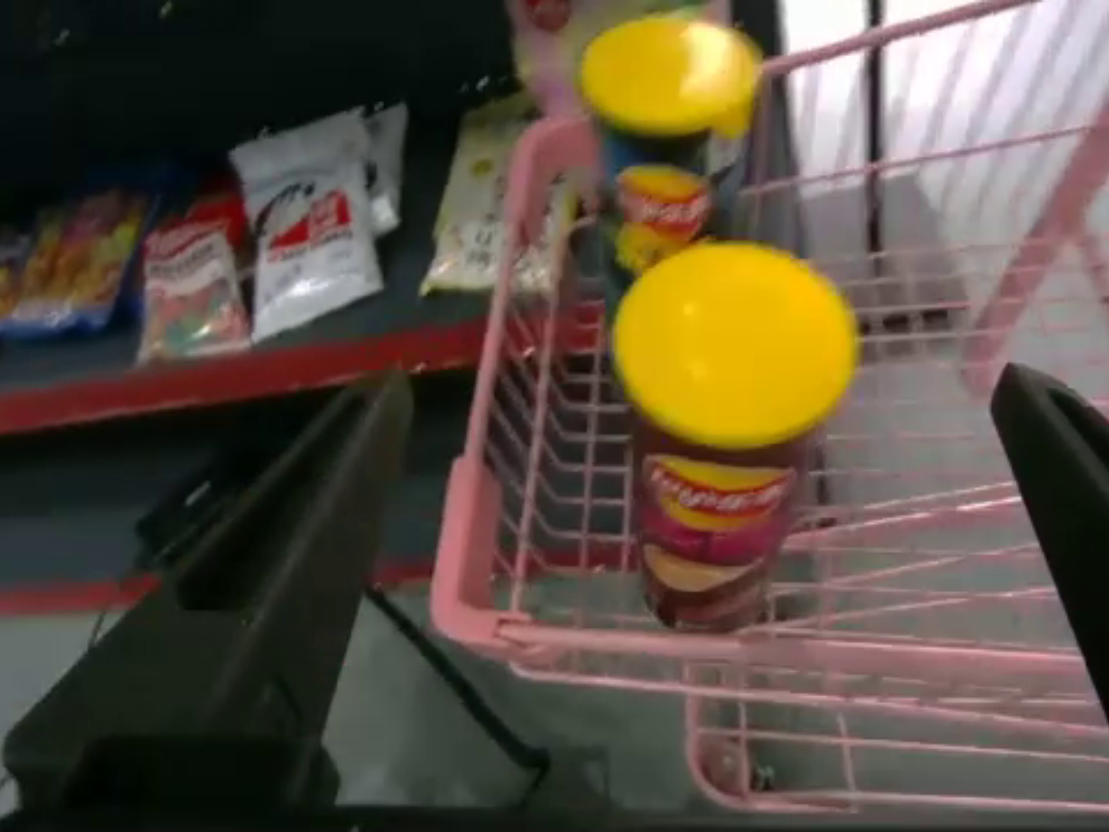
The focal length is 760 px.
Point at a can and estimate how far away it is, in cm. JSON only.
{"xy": [671, 65], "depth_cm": 29.0}
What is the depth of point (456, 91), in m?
0.784
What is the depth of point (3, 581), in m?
1.165
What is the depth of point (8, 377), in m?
0.767
